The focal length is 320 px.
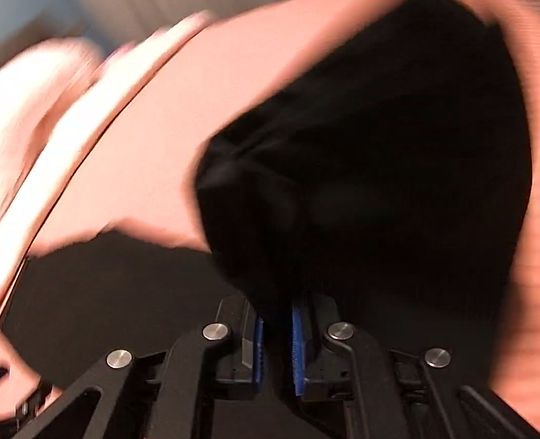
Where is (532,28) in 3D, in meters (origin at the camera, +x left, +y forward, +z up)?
(-0.490, 0.367, 0.349)

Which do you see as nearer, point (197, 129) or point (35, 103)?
point (197, 129)

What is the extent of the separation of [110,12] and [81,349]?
2.141 metres

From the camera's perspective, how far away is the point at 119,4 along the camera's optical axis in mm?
1557

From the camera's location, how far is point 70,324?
40.0 centimetres

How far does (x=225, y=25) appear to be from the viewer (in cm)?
99.5

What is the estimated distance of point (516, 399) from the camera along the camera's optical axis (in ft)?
0.510

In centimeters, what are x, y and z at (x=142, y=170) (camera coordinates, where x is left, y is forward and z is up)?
(23.2, 55.0, 8.7)

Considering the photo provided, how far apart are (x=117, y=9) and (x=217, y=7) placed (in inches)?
28.80

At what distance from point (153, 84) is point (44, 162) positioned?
0.424m

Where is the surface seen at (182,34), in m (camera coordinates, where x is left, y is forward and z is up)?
(0.340, 1.043, 0.695)

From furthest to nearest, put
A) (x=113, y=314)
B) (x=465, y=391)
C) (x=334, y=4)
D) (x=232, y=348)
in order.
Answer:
(x=334, y=4) > (x=113, y=314) > (x=232, y=348) > (x=465, y=391)

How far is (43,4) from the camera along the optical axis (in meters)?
1.287

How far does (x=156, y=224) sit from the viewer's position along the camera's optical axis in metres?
0.441

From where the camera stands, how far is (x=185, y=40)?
3.413 ft

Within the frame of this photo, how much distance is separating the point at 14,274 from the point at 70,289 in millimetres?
315

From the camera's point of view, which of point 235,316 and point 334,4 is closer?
point 235,316

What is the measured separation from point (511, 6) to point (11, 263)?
128.4 centimetres

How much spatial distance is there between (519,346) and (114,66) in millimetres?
1509

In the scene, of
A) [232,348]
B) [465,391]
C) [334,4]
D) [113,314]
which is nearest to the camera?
[465,391]

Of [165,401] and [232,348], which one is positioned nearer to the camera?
[165,401]

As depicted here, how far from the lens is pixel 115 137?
704mm

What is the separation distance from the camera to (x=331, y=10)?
71.3 cm
